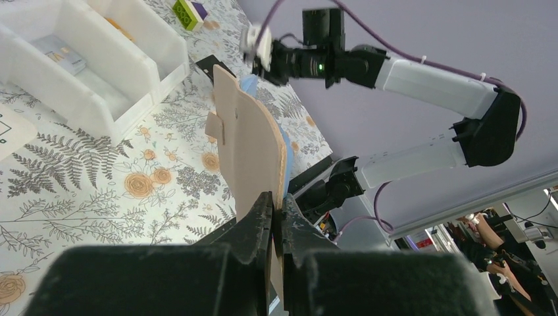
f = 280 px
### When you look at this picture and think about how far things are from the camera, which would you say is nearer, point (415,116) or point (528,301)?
point (415,116)

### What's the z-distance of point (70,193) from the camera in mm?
approximately 338 mm

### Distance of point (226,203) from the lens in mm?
approximately 504 mm

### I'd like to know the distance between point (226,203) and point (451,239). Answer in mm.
approximately 1250 mm

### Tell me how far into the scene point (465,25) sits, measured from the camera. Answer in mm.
approximately 698 mm

